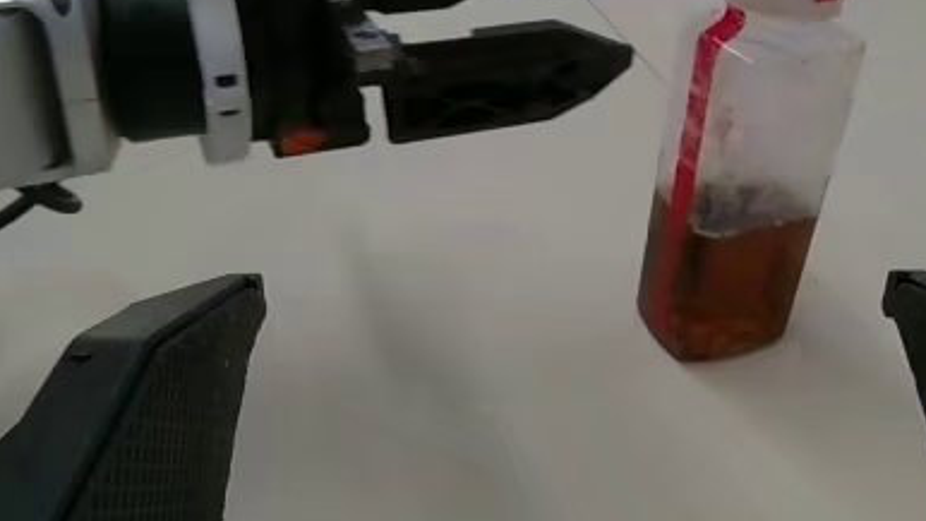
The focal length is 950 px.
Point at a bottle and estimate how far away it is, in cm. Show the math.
Pixel: (764, 87)
Endpoints: (666, 131), (831, 166)
Apparent size = sqrt((831 - 666)^2 + (166 - 131)^2) = 169 px
True size: about 5.9 cm
Depth = focal length * true size / apparent size = 950 * 5.9 / 169 = 33.2 cm
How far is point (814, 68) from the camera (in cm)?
30.3
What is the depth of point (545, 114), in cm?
25.7
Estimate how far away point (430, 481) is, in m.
0.310
